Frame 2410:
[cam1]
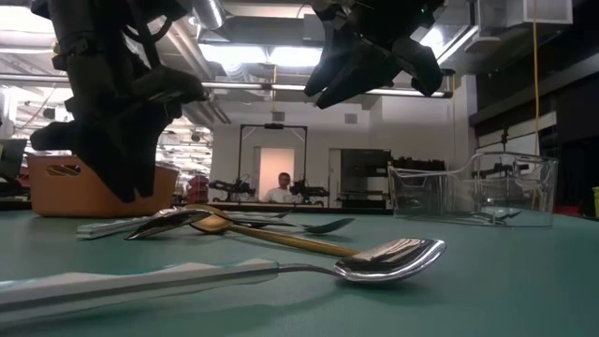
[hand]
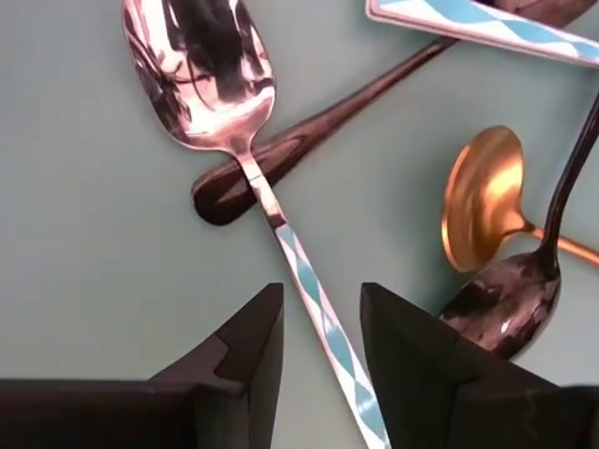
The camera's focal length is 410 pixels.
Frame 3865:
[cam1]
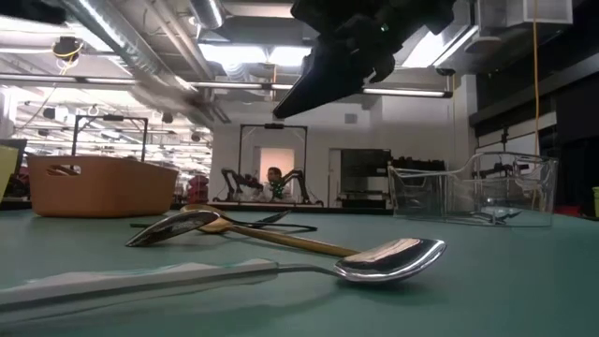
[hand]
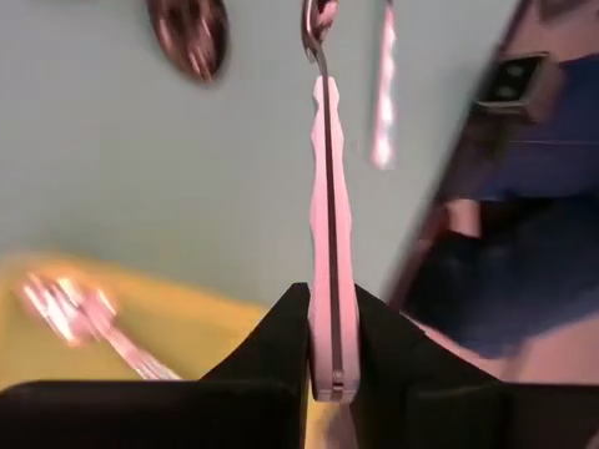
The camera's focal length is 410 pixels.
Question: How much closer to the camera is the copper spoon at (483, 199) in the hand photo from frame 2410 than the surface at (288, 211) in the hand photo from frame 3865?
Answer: 131 millimeters.

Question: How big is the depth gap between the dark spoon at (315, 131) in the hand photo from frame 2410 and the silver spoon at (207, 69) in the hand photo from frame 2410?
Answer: 22 millimeters.

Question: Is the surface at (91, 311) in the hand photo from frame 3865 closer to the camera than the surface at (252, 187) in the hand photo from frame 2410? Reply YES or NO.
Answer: NO.

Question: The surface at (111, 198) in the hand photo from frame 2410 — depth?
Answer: 133 millimeters.

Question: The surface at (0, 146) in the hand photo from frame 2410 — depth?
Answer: 121 millimeters.

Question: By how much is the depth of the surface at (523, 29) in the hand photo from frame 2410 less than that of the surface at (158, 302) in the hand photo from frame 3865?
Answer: 99 millimeters.

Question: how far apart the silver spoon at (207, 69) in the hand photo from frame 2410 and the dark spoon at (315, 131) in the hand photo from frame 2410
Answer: 44 millimeters.

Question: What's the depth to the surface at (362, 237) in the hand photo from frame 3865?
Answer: 314 millimeters.

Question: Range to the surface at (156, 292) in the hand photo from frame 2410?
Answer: 142 millimeters.

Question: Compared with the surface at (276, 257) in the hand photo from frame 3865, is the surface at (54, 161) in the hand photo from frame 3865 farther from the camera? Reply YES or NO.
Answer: NO.

